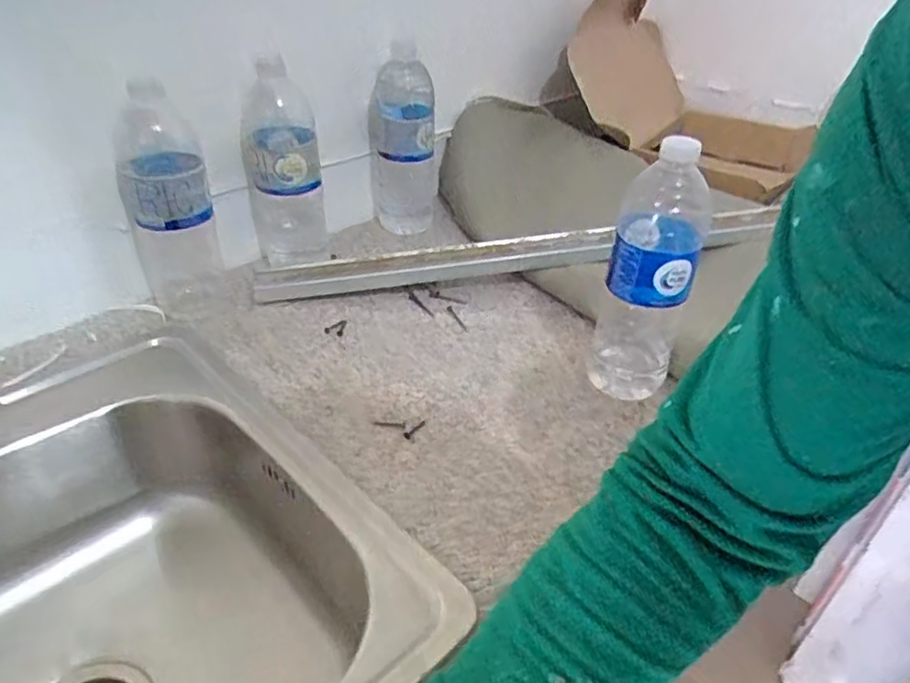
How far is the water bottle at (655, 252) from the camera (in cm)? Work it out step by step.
Opposite edges: (689, 136), (613, 398)
Physical span: about 25.1 cm
Span in the image = sqrt((689 - 613)^2 + (398 - 136)^2) = 273 px
Focal length: about 630 px
Distance = focal length * physical span / span in the image = 630 * 25.1 / 273 = 57.9 cm
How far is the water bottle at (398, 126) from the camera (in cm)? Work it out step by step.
Opposite edges: (399, 39), (405, 236)
Physical span: about 26.8 cm
Span in the image = sqrt((405 - 399)^2 + (236 - 39)^2) = 197 px
Distance = focal length * physical span / span in the image = 630 * 26.8 / 197 = 85.7 cm
